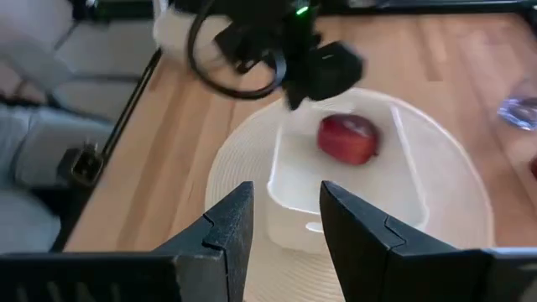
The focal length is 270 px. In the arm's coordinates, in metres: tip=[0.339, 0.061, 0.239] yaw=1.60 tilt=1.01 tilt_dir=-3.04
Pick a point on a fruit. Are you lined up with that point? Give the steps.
Fruit: at (347, 132)
Spot straight below the gripper: (300, 297)
Gap right in the image ≈ 0.071 m
Gap up in the image ≈ 0.170 m
Image right, in the arm's axes = (cos(yaw), sin(yaw)) = (cos(1.60), sin(1.60)) = (-0.029, 1.000)
Image up, in the arm's axes = (-sin(yaw), cos(yaw)) = (-1.000, -0.029)
Move = gap right * image right + gap up * image up = 0.071 * (-0.029, 1.000) + 0.170 * (-1.000, -0.029) = (-0.172, 0.066) m
New position = tip + move = (0.339, 0.061) + (-0.172, 0.066) = (0.167, 0.127) m
Distance to move = sqrt((-0.172)^2 + 0.066^2) = 0.184 m
Lined up (within 0.02 m)? 0.184 >= 0.02, so no
